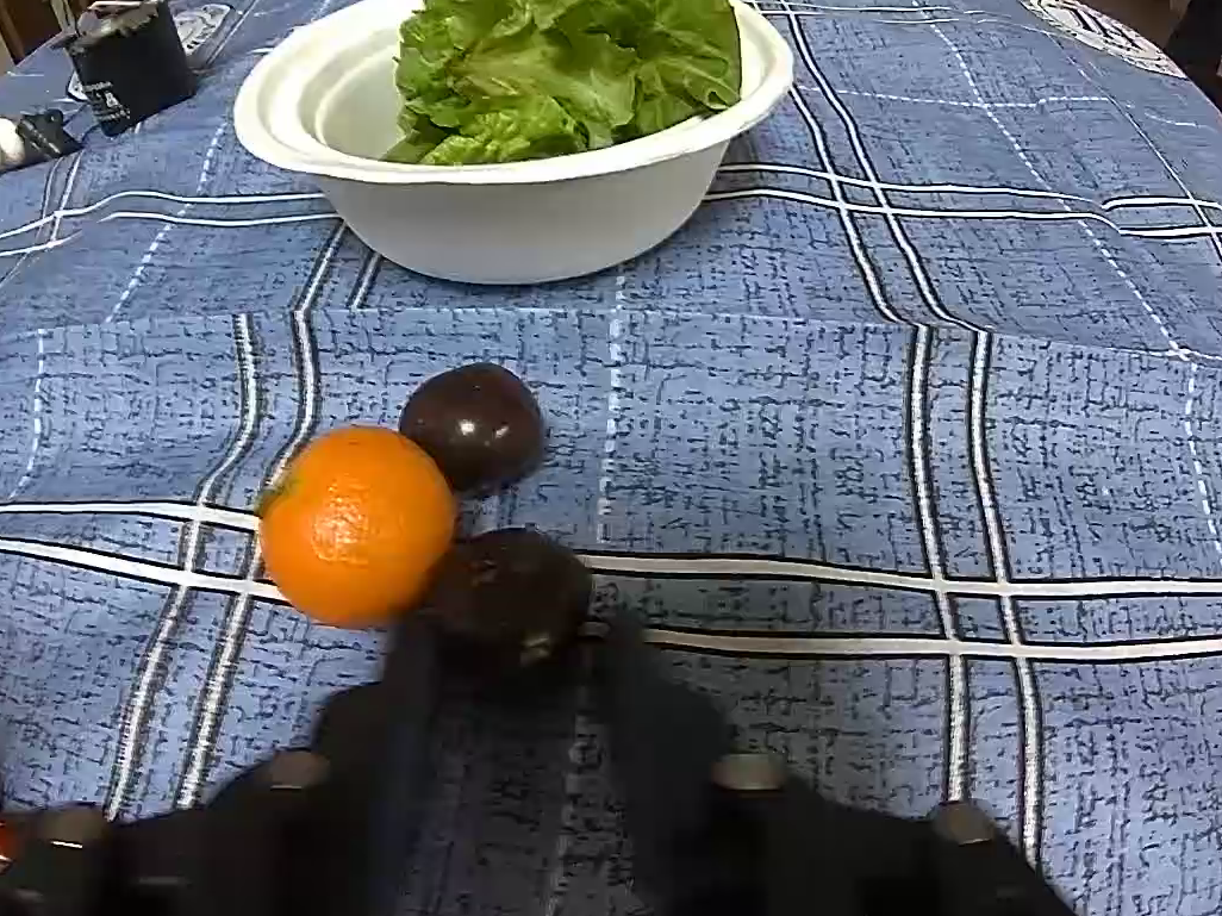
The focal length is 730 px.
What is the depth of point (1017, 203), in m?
0.189
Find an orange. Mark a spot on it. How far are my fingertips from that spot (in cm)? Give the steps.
Where the fingertips would meet: at (514, 642), depth ≈ 12.9 cm
Orange: at (357, 525), depth ≈ 11.5 cm
Ahead = object depth − fingertip depth = 11.5 − 12.9 = -1.4 cm
Right of the fingertips ≈ -2.5 cm
Down from the fingertips ≈ -2.3 cm
Distance = √(ahead² + right² + down²) = √((-1.4)² + (-2.5)² + (-2.3)²) = 3.7 cm
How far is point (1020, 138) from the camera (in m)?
0.211
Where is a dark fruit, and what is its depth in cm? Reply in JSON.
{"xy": [510, 591], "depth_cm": 11.3}
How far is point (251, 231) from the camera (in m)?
0.223
